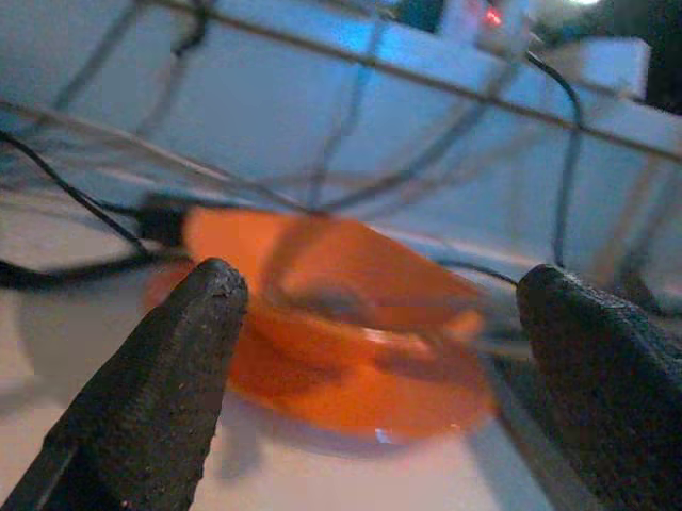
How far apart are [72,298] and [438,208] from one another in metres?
0.354

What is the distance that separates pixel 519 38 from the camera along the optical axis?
0.421 m

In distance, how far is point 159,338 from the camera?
69 millimetres

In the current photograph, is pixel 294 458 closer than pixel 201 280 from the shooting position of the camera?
No

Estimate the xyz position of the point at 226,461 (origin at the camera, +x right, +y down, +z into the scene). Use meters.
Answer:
(-0.051, 0.090, 0.191)

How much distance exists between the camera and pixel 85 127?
397 mm

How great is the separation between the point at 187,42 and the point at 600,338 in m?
0.358

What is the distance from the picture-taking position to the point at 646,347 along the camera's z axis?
6.6 centimetres

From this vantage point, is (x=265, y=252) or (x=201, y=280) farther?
(x=265, y=252)

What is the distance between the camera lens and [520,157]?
1.497ft

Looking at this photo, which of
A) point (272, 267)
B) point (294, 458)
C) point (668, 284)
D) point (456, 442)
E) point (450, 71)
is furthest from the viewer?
point (668, 284)

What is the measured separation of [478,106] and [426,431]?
33.4 cm

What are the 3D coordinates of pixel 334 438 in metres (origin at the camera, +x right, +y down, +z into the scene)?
(-0.003, 0.091, 0.219)

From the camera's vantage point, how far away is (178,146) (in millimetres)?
417

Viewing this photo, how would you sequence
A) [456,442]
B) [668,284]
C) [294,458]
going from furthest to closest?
[668,284]
[456,442]
[294,458]

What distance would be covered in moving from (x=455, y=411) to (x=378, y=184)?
0.872 feet

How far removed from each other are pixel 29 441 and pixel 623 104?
553 mm

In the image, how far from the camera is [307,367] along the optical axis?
0.253m

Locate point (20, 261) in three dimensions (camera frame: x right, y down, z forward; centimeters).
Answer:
(-22.2, 0.1, 30.0)

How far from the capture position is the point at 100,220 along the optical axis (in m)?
0.382

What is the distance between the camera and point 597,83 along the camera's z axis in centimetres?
42.2

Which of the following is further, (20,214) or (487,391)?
(20,214)

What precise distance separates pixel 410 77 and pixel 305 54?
10.3cm
